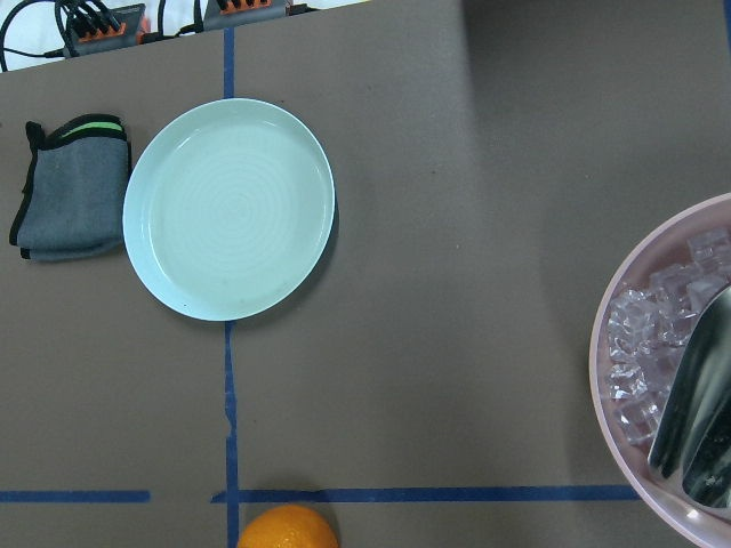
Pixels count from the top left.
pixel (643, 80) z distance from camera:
40.0 cm.
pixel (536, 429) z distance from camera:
38.2 cm.
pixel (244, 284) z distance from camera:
44.0 cm.
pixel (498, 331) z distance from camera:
39.7 cm.
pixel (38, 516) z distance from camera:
45.2 cm.
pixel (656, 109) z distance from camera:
39.6 cm.
